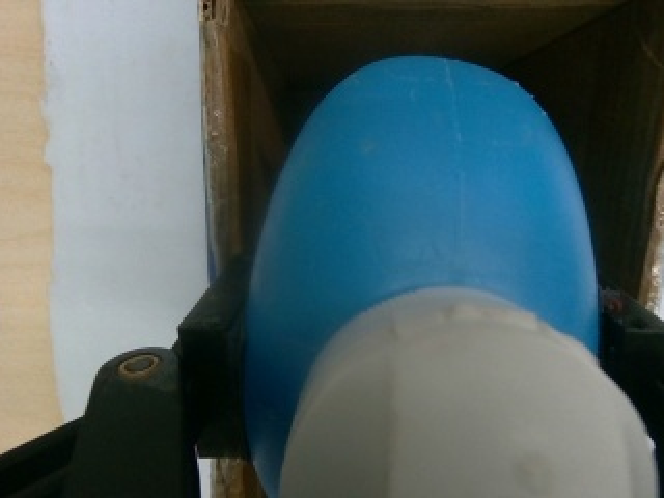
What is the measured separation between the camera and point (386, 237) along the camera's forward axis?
0.225ft

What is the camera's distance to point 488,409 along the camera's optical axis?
4.8 cm

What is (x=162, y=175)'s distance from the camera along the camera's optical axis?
0.259 meters

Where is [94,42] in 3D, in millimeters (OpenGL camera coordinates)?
(-128, 111, -249)

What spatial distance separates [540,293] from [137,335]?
257mm

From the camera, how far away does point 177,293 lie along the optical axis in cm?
27.0

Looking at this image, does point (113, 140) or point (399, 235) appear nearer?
point (399, 235)

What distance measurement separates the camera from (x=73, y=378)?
0.283m

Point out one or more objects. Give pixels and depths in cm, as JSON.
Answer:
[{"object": "blue bottle", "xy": [424, 218], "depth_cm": 6.9}]

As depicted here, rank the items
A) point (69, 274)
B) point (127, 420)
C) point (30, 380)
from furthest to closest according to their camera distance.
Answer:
point (30, 380) > point (69, 274) > point (127, 420)

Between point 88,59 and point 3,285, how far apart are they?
146mm

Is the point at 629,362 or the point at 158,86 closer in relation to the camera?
the point at 629,362

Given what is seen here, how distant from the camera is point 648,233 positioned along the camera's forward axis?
95 mm

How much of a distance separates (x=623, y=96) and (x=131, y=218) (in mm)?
244

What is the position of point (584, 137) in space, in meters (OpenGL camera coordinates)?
(0.070, 0.031, -0.120)

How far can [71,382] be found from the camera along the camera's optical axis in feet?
0.930

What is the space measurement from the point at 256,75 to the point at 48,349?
25.3cm

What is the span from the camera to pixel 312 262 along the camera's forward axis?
7.1 centimetres
